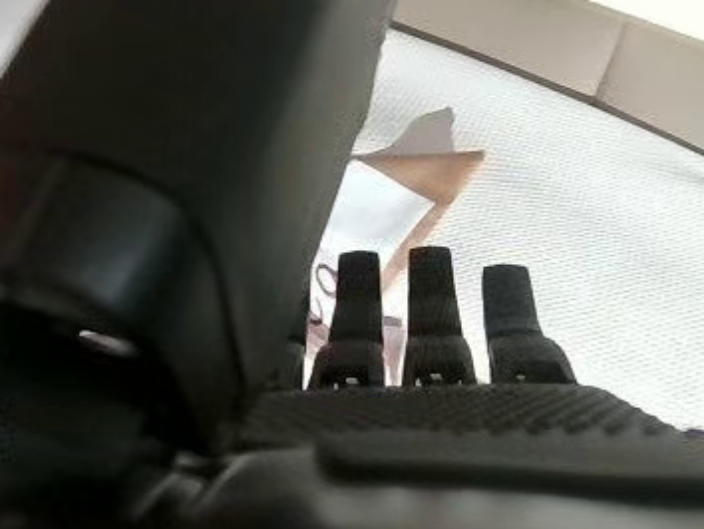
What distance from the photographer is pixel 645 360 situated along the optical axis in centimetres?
32.6

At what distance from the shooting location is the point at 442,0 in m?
0.456

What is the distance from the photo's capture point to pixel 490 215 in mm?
362

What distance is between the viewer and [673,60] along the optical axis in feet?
1.434

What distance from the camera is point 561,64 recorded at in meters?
0.441

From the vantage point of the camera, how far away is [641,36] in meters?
0.438

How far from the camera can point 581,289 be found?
342 mm

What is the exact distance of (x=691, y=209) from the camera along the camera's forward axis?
37.5cm

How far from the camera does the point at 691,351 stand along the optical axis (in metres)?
0.328
